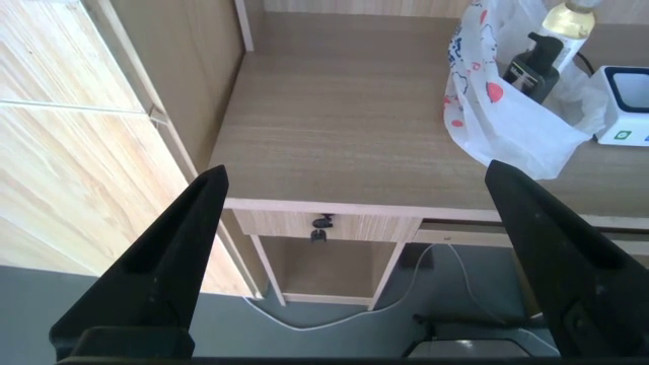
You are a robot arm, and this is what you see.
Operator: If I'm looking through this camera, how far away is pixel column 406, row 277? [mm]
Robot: Approx. 1116 millimeters
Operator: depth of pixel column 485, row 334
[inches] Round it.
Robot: Approx. 40 inches
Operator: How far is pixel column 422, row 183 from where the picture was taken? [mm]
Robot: Approx. 464 millimeters
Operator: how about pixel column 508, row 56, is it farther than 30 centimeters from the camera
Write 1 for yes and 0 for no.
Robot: 1
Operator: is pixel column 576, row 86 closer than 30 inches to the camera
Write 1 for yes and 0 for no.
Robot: 1
